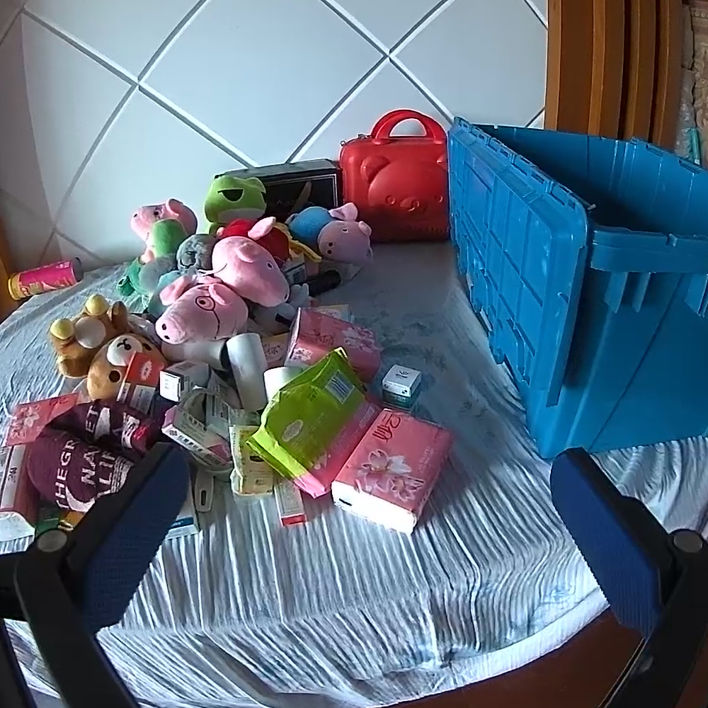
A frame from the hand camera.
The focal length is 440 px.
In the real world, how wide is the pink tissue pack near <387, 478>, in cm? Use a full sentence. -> A grasp on the pink tissue pack near <387, 478> requires a jaw opening of about 8.7 centimeters.
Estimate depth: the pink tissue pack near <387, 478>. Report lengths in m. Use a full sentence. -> Seen from the camera, the pink tissue pack near <387, 478> lies at a depth of 0.396 meters.
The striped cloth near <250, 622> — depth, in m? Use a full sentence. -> Looking through the camera, the striped cloth near <250, 622> is about 0.312 meters away.
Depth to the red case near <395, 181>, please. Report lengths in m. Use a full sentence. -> The camera is separated from the red case near <395, 181> by 0.878 meters.
